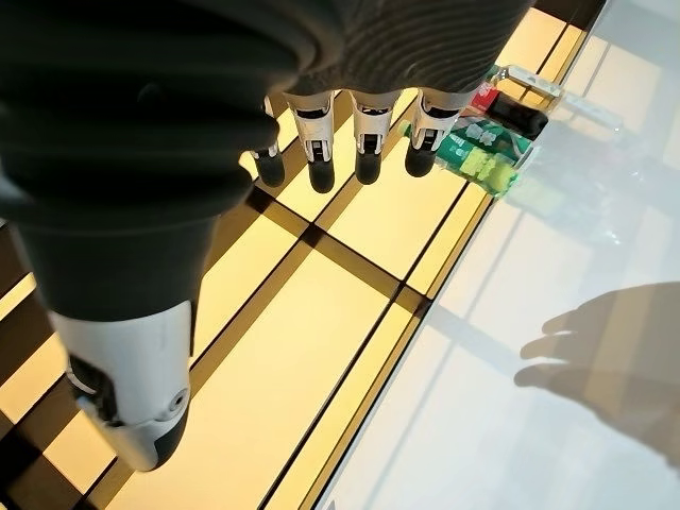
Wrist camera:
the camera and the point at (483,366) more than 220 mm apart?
yes
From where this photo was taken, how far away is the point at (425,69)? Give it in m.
0.087 m
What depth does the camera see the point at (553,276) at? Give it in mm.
495 mm
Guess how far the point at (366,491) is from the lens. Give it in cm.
43.1 cm
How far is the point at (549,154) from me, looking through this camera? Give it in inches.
22.5 in
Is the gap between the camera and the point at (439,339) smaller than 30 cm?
no
